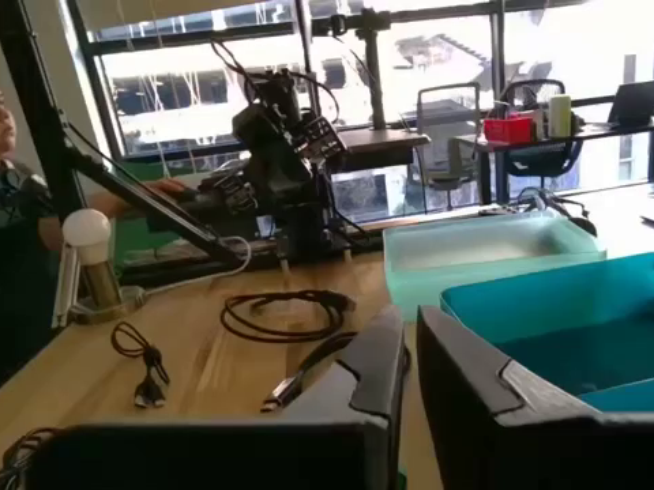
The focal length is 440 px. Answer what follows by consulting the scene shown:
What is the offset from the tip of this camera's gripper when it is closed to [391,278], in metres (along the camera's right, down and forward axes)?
(0.054, 0.020, 0.401)

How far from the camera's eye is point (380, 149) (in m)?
1.110

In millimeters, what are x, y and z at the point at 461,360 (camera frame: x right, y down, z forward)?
(23, 19, 73)

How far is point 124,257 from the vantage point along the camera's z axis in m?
0.863

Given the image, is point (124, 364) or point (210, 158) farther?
point (210, 158)

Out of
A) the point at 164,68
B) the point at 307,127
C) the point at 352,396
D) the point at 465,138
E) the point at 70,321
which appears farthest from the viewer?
the point at 164,68

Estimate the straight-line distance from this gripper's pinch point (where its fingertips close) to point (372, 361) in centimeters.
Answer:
3.7

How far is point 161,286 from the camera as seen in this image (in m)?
0.759

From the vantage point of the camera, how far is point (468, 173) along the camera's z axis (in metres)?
2.989

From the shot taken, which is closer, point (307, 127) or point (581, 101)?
point (307, 127)

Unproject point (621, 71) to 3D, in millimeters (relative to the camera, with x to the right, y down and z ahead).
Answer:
(2425, -1433, 3387)

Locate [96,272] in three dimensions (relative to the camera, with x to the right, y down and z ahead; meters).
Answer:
(-0.329, 0.040, 0.669)

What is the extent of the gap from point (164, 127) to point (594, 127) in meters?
2.902

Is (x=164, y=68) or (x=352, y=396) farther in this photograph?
(x=164, y=68)

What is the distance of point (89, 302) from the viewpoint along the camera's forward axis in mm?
693

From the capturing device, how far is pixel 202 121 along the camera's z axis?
3.384 m

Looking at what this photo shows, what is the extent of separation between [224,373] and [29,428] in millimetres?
177

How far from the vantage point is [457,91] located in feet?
10.816

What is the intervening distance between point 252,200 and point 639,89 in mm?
2811

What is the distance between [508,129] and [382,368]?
2483mm

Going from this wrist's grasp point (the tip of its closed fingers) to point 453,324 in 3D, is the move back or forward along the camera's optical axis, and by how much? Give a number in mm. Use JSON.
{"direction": "back", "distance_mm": 19}

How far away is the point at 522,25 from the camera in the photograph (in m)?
3.282

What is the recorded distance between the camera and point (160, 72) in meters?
3.273

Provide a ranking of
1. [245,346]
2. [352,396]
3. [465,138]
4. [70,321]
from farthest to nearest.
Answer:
[465,138]
[70,321]
[245,346]
[352,396]

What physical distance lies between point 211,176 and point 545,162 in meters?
2.573

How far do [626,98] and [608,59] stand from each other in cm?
122.6

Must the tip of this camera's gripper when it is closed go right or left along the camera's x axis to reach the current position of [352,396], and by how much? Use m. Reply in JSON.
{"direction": "left", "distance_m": 0.018}
